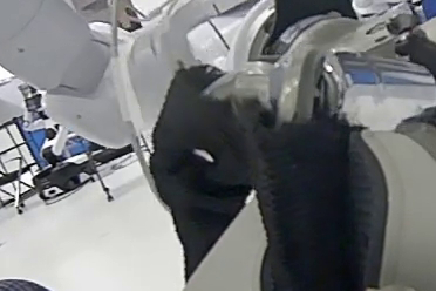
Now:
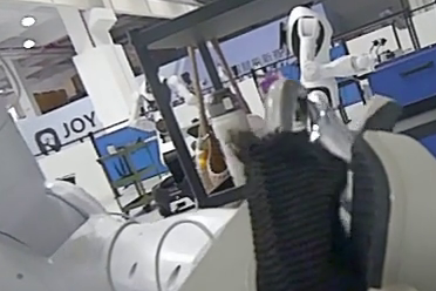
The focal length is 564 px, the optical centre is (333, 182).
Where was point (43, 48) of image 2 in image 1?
out of view
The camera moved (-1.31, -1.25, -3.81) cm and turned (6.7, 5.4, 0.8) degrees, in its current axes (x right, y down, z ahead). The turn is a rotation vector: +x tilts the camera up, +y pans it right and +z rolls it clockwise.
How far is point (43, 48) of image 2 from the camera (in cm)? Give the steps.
Match in image 1: out of view, so can't triangulate
Depth by eye ≈ 633.8 cm
